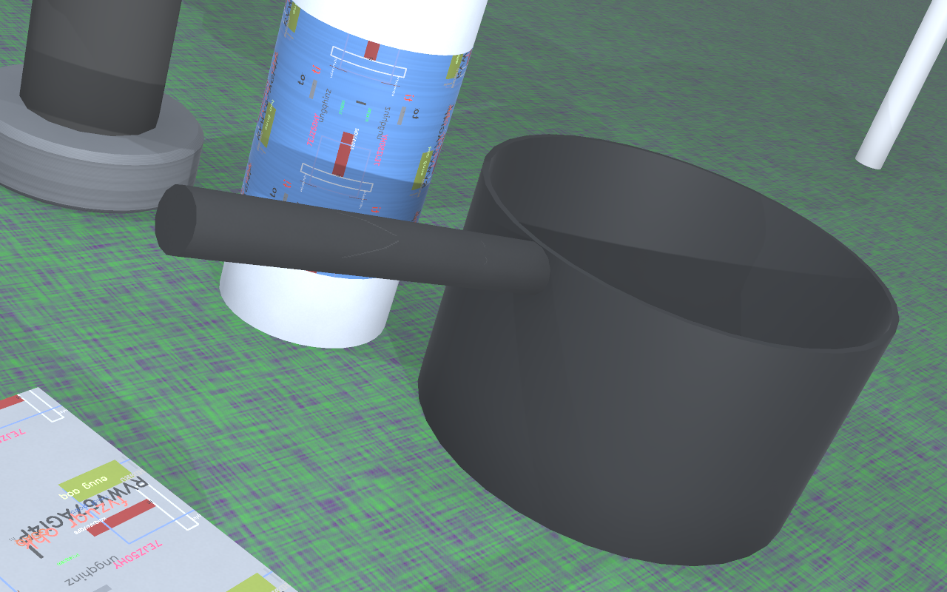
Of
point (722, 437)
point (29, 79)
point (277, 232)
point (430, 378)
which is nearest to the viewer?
point (277, 232)

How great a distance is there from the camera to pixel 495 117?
3.188ft

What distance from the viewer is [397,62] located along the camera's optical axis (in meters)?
0.509

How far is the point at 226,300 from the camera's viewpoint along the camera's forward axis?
0.583 m

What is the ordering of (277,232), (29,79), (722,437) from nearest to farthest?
(277,232), (722,437), (29,79)

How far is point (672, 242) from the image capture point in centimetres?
64.3

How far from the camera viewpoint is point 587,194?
2.063 feet

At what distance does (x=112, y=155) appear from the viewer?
611 millimetres

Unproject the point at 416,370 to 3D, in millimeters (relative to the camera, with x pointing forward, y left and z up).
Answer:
(585, 28, -37)

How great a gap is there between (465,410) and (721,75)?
941mm

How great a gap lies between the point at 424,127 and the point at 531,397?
0.136 meters

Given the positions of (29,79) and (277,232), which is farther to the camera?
(29,79)

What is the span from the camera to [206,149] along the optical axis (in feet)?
2.424

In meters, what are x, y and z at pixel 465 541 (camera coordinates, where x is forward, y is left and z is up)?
(0.480, 0.003, -0.100)

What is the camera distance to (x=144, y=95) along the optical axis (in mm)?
631

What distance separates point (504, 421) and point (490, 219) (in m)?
0.086

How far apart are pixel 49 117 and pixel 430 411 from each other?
0.263 meters

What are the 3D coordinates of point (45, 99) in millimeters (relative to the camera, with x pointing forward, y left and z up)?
(618, 225, 103)

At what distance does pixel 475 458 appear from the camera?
0.516m

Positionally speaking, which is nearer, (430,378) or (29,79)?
(430,378)

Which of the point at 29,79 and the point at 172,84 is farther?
the point at 172,84

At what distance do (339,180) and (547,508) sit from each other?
0.173m

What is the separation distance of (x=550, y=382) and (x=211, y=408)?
0.147 m
